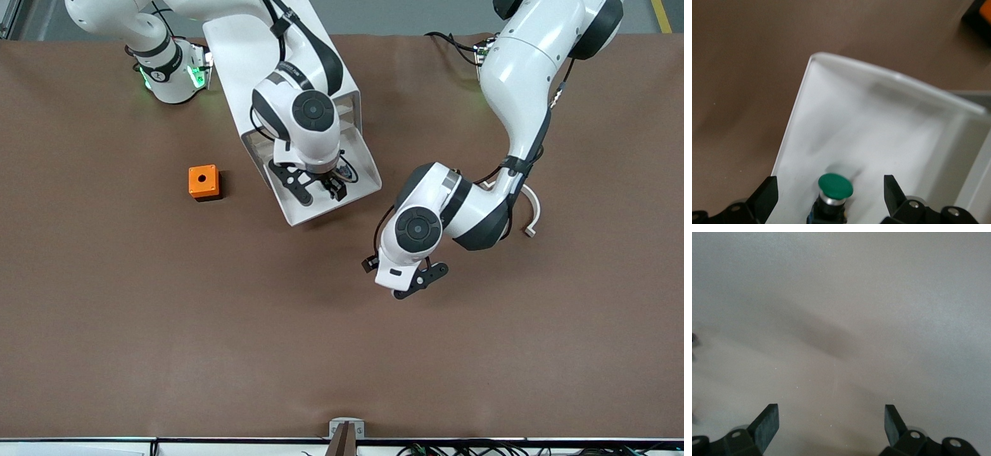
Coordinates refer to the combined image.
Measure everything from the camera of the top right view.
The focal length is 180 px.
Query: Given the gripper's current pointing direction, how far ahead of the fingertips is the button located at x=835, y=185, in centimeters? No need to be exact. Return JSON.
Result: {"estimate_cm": 3}
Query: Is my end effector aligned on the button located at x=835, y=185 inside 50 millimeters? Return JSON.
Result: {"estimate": true}
